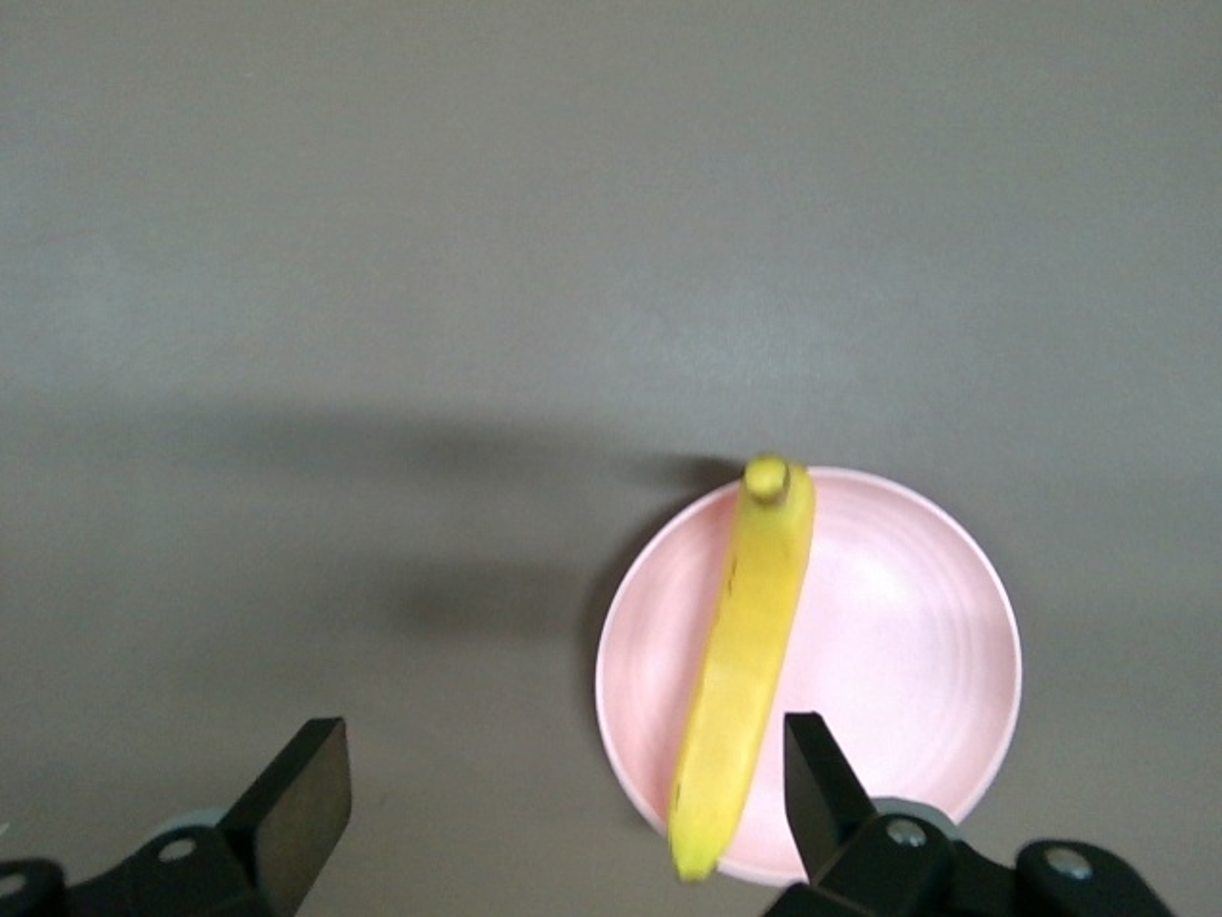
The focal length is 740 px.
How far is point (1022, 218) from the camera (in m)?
0.350
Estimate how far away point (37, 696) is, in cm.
36.1
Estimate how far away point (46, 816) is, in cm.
36.5
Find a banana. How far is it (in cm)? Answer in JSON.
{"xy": [751, 648], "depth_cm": 30.9}
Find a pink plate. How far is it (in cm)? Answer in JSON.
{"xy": [904, 631], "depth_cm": 35.2}
